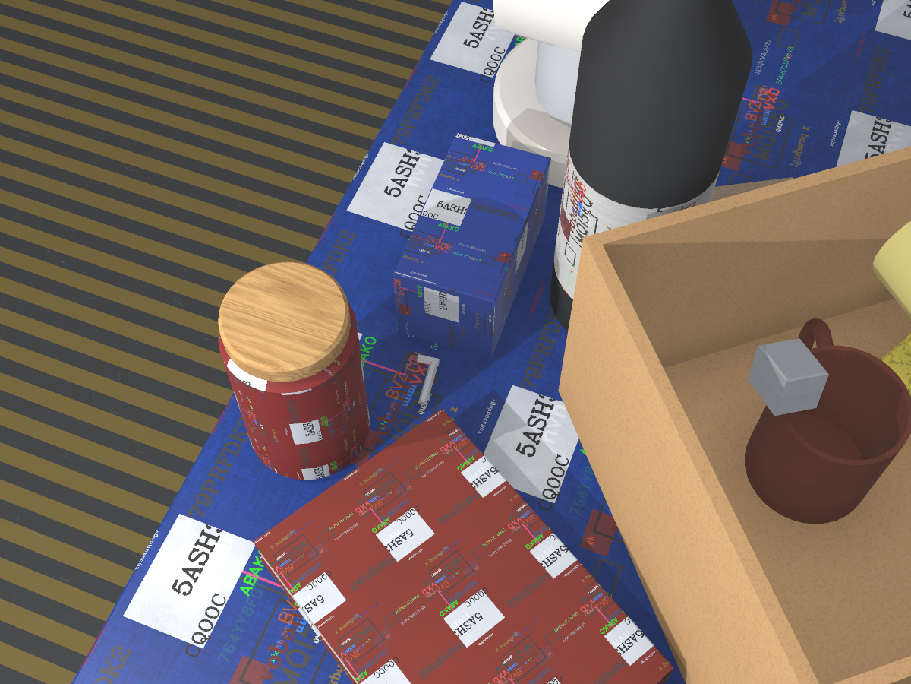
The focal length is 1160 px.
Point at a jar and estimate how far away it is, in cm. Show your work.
Location: (295, 368)
Endpoints: (234, 391), (360, 349)
Span in the image = √((360 - 234)² + (391 - 349)²) = 133 px
True span ≈ 7.4 cm
Distance from the camera = focal length · true span / span in the image = 1160 · 7.4 / 133 = 64.5 cm
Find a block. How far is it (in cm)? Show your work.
Location: (787, 377)
Endpoints: (764, 344), (811, 408)
Span in the image = √((811 - 764)² + (408 - 344)²) = 79 px
True span ≈ 4.4 cm
Distance from the camera = focal length · true span / span in the image = 1160 · 4.4 / 79 = 64.6 cm
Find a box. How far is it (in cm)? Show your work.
Location: (471, 245)
Endpoints: (433, 341), (507, 146)
Span in the image = √((507 - 433)² + (341 - 146)²) = 209 px
True span ≈ 13.9 cm
Distance from the camera = focal length · true span / span in the image = 1160 · 13.9 / 209 = 77.1 cm
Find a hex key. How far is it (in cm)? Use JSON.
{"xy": [428, 378], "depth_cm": 75.9}
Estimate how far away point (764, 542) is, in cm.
70.2
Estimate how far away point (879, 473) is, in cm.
66.0
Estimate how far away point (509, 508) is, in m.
0.689
